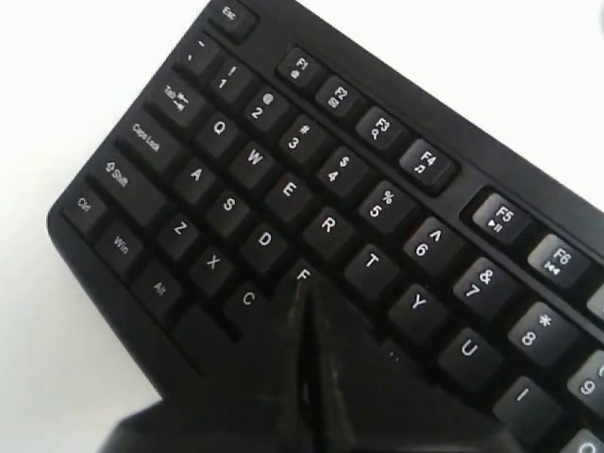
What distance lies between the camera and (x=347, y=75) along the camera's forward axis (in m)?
0.168

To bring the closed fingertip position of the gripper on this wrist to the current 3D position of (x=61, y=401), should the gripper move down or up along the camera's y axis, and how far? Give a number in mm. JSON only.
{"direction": "down", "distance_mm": 48}

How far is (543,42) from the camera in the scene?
170 mm

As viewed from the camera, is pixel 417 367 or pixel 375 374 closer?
pixel 375 374

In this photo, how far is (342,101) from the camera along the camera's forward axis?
165 mm

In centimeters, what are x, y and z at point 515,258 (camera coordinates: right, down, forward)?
(6.5, 1.5, 14.1)

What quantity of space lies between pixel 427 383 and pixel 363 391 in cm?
8.6

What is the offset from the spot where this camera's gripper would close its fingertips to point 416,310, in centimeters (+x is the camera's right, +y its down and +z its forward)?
(3.5, -0.1, 2.6)

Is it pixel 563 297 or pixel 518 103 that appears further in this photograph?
pixel 518 103

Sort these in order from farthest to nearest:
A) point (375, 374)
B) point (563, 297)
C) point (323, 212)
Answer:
1. point (323, 212)
2. point (563, 297)
3. point (375, 374)

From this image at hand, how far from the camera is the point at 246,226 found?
0.169m

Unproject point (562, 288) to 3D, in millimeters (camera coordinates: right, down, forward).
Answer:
(75, 23, 136)

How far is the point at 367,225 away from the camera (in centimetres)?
15.6

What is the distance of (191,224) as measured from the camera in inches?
6.94

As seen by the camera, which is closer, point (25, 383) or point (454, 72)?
point (454, 72)

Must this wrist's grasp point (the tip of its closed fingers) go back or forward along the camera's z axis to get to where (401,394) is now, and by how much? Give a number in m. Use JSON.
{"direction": "back", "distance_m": 0.055}

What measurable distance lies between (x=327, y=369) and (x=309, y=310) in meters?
0.026

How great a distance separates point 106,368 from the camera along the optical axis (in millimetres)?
194

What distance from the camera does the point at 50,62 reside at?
0.226 m

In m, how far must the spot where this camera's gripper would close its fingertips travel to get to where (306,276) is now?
0.040

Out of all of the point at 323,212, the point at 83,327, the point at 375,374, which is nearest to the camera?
the point at 375,374

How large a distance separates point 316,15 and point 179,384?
147mm

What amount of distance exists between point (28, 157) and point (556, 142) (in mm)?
224

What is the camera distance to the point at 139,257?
18.1 centimetres

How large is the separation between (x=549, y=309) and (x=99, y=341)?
170 millimetres

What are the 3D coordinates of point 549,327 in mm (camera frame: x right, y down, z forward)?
(71, 34, 135)

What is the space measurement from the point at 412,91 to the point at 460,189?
0.125 ft
